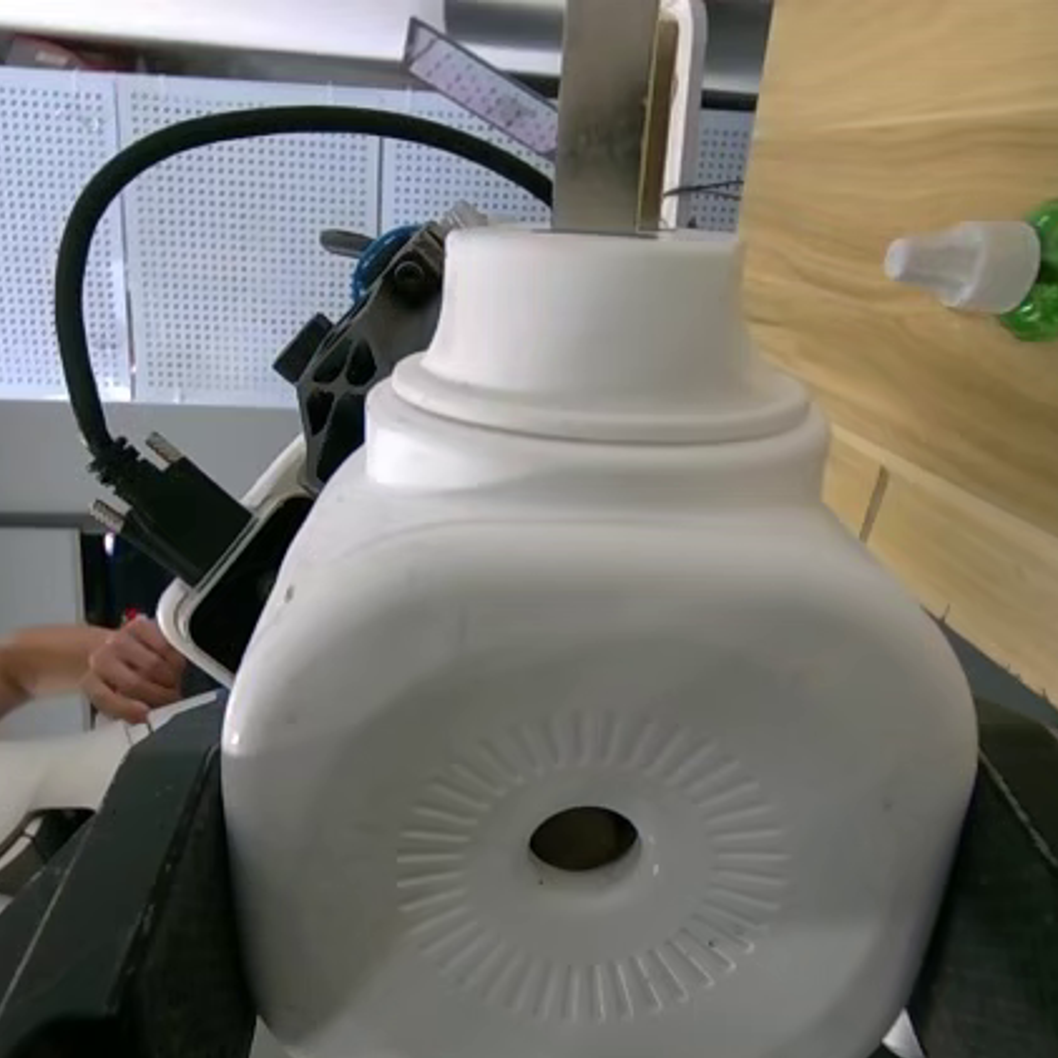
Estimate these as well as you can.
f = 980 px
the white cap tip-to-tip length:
5 cm
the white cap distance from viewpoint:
31 cm
